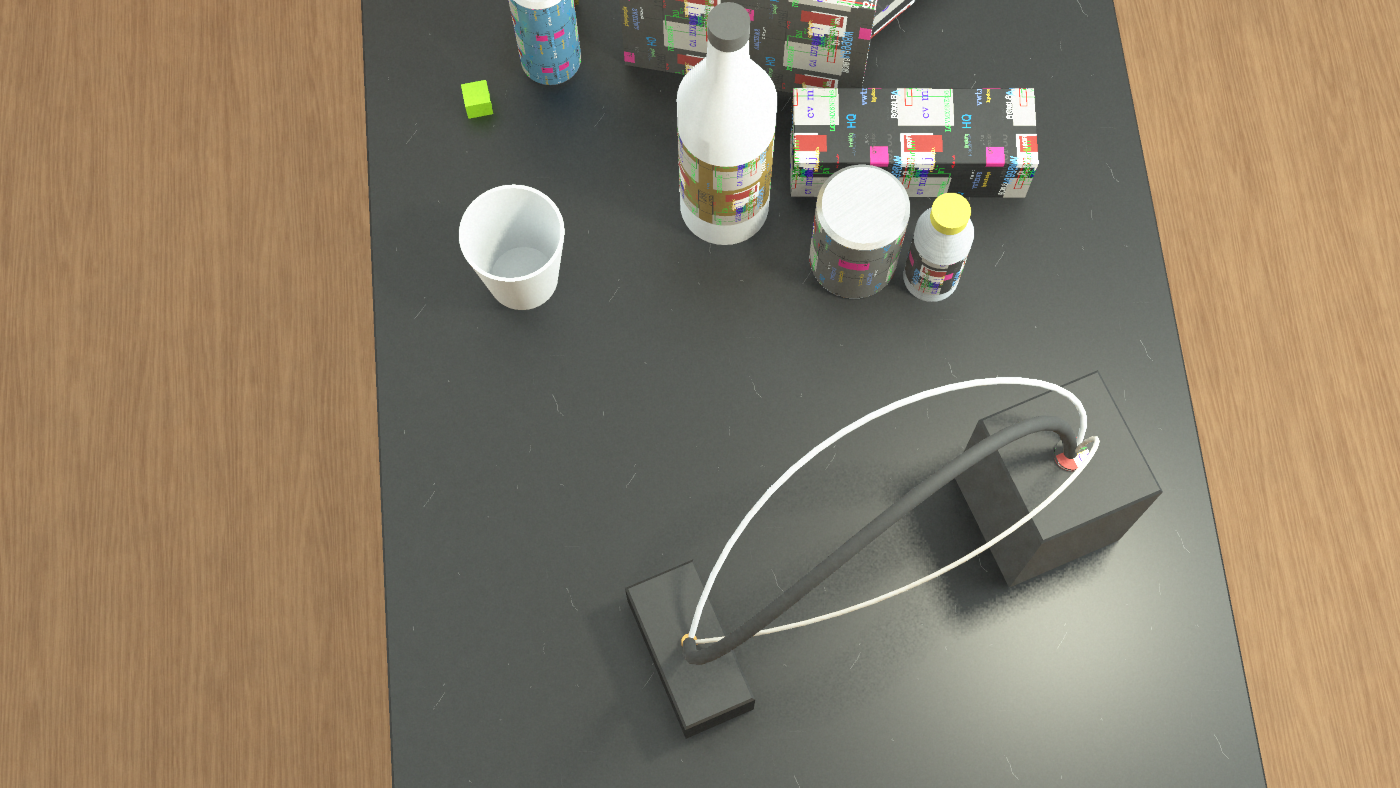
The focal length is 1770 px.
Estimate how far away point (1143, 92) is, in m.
2.28
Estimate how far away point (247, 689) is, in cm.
203.4
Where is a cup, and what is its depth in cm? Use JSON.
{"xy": [514, 244], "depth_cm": 149.5}
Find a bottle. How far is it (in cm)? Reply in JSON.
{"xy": [939, 248], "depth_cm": 139.3}
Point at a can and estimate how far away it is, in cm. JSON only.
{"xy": [858, 230], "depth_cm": 138.8}
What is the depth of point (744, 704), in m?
1.33
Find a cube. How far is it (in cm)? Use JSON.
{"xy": [477, 99], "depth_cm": 152.5}
